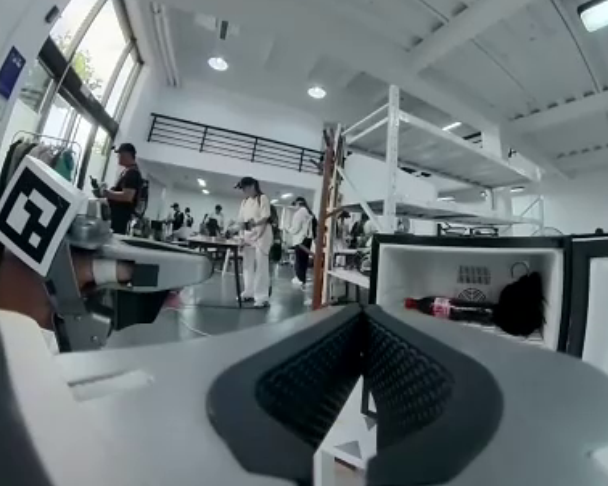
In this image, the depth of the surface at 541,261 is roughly 40.4 centimeters.
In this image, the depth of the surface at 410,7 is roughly 110.5 centimeters.
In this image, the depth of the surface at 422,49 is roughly 142.8 centimeters.
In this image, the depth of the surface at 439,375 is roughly 6.5 centimeters.
